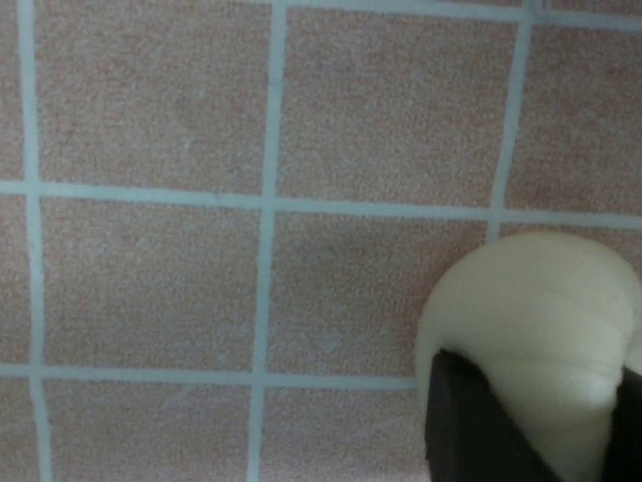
Input: At what distance from the camera does the spot at 513,212 appear (inches)? Digits only.
Output: 5.3
Input: Find the distance between the spot at 112,168 and the camera. Give it in inches. Digits only.
Output: 5.0
Input: Estimate how far from the lens the spot at 53,231 is. Give it in inches. Digits only.
Output: 5.1
Input: I'd like to know the distance between the spot at 312,324 and the spot at 53,231. Give it in inches. Digits only.
Output: 2.4
Input: Tell me the distance between the spot at 396,118 and the spot at 201,298. Give it in inches. Digits only.
Output: 2.3
Input: how far apart the spot at 112,168 and the spot at 513,212
Give it in inches. Digits only.
Output: 3.5
Input: Camera distance of the spot at 312,324 (inches)? Digits only.
Output: 5.4
Input: Check whether the distance from the camera to the spot at 396,118 exceeds 6 inches. (yes/no)
Output: No
